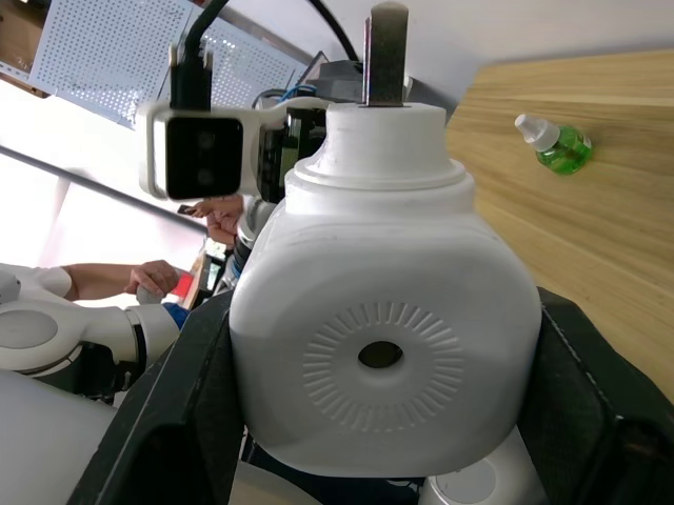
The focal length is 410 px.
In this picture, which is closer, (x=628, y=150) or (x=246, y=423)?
(x=246, y=423)

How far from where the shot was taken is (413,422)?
0.080 m

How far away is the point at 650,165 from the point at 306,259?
15.69 inches

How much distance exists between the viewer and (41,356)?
280 mm

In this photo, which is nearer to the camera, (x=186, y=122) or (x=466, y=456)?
(x=466, y=456)

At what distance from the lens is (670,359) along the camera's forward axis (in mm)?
281

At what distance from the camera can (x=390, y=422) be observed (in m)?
0.080

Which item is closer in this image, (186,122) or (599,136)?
(186,122)

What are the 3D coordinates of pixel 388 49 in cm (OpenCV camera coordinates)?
(0.9, -3.6, 7.2)

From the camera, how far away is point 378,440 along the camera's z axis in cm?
8.2

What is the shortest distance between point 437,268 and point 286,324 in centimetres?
2.7

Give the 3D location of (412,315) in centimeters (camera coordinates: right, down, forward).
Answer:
(1.3, 1.1, 7.1)

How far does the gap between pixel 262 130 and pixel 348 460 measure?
0.536 feet

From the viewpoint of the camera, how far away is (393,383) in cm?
7.7

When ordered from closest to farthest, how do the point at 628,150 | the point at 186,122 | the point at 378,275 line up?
the point at 378,275 < the point at 186,122 < the point at 628,150

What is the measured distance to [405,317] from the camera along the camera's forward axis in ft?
0.234

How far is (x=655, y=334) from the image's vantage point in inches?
11.58

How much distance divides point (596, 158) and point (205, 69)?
37.9 centimetres

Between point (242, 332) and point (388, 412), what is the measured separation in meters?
0.032

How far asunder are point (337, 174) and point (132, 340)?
0.319 meters

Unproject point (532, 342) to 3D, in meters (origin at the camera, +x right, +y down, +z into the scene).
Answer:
(0.035, 0.016, 0.073)

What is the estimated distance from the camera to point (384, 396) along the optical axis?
78 millimetres

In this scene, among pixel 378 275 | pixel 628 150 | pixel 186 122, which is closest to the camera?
pixel 378 275
